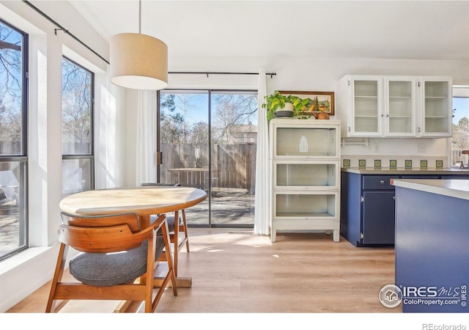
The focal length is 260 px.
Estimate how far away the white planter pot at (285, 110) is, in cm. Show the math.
Edges: (275, 112), (293, 112)
Real span: about 22.2 cm
Span in the image = 293 - 275 = 18 px
Distance = focal length * real span / span in the image = 260 * 22.2 / 18 = 320.7 cm
